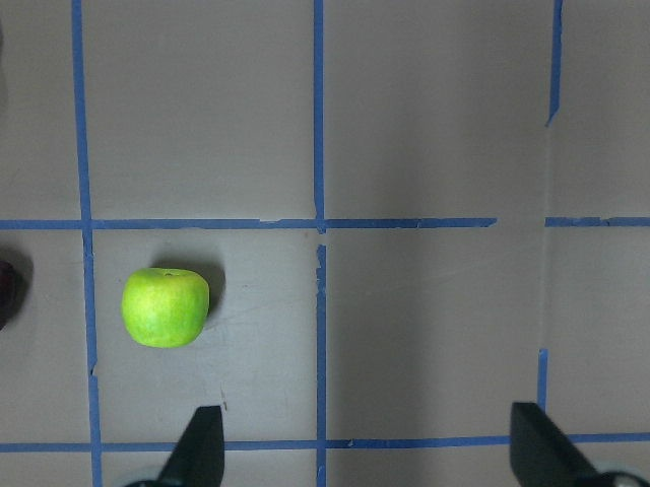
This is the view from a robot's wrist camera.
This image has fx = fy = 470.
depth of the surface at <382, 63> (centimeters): 47.6
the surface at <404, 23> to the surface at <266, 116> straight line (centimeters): 16.7
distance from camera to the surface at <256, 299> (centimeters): 49.5
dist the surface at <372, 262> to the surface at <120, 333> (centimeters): 27.5
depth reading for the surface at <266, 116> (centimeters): 47.8
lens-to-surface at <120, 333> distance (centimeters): 49.5
